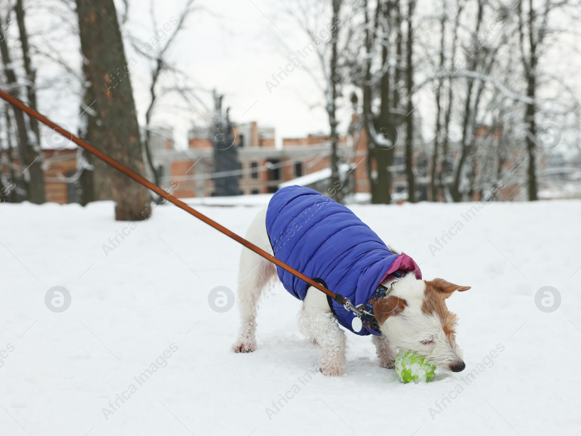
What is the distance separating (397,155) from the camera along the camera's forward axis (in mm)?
40382

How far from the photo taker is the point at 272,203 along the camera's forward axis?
3.99 metres

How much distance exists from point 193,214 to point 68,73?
15484 mm

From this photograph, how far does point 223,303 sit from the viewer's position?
201 inches

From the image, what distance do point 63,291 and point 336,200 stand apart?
11.2 m

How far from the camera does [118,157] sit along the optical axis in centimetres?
799

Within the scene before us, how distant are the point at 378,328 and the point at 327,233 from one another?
0.77m

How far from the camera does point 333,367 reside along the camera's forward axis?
10.8 feet

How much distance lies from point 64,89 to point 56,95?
35.3 inches

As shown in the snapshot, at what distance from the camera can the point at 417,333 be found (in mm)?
2977

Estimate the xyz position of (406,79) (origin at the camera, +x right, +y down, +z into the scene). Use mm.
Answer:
(4397, -5258, 17682)

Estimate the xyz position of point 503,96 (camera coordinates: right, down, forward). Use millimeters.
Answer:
(9420, -5355, 20434)

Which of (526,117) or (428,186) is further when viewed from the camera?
(428,186)

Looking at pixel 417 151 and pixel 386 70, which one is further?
pixel 417 151

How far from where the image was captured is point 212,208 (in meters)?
10.7

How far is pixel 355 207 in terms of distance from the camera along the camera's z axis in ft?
34.3

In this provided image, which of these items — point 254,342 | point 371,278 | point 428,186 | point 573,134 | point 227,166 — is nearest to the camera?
point 371,278

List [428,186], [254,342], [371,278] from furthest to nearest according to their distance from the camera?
1. [428,186]
2. [254,342]
3. [371,278]

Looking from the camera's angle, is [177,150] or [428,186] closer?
[177,150]

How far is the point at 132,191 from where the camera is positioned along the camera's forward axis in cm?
805

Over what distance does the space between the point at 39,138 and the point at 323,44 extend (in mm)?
10510

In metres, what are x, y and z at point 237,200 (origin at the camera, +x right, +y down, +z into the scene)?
(-1.95, -0.66, 17.34)

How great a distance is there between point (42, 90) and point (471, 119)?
624 inches
